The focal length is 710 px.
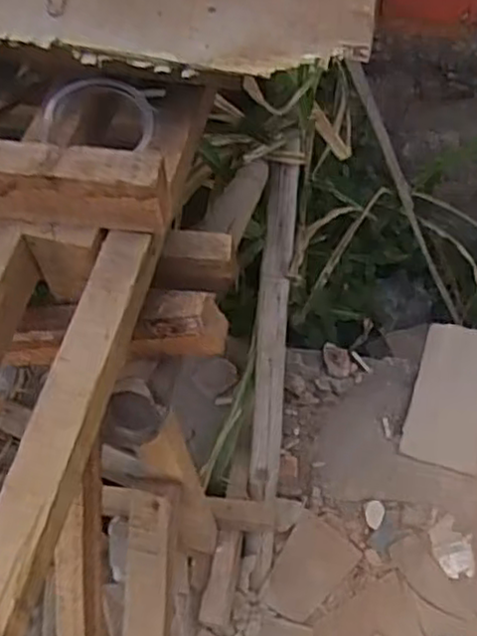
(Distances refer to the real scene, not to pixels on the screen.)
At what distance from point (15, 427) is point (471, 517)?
911 mm

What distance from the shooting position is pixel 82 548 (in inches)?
31.37

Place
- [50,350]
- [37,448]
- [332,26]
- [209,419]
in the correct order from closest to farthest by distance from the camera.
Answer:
[37,448] → [332,26] → [50,350] → [209,419]

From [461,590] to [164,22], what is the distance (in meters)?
1.118

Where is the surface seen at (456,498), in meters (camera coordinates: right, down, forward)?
(0.427, 0.354, 1.362)

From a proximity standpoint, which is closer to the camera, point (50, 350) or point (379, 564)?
point (50, 350)

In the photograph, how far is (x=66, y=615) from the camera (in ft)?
2.689

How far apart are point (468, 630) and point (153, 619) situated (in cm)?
58.9

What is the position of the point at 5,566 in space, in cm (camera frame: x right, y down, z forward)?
(-13.3, 14.3, 41.1)

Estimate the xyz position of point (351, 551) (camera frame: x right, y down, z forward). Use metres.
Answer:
(0.215, 0.445, 1.335)

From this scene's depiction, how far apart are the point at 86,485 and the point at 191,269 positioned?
0.312 meters

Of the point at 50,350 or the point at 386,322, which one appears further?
the point at 386,322

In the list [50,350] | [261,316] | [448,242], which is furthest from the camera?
[448,242]

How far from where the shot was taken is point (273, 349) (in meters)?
1.299

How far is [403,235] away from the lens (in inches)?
75.30

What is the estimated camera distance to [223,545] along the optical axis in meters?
1.280

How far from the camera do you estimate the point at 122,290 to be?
519 mm

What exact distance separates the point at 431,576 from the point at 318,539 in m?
0.221

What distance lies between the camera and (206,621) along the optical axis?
4.086 ft

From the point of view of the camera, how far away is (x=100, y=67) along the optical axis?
22.38 inches

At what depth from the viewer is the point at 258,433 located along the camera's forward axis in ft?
4.329

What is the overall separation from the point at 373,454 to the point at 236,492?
29.3 cm

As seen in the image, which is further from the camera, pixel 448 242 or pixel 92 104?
pixel 448 242
